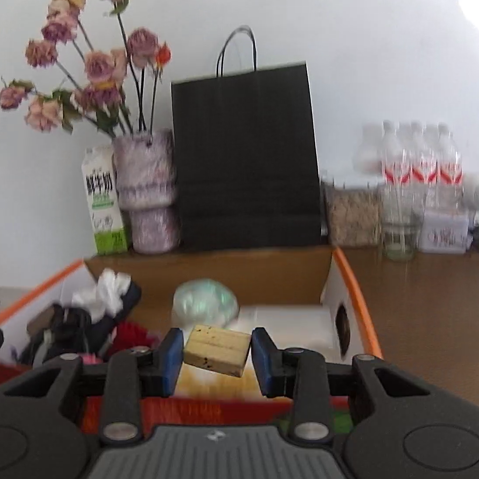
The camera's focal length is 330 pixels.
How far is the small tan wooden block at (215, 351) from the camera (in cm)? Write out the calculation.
Physical size: about 1.9 cm
Opposite edges: (212, 371), (220, 328)
Apparent size = sqrt((220 - 212)^2 + (371 - 328)^2) = 44 px
Depth = focal length * physical size / apparent size = 330 * 1.9 / 44 = 14.2 cm
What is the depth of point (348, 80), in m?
0.54
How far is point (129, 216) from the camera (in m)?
0.69
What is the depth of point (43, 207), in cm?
82.8
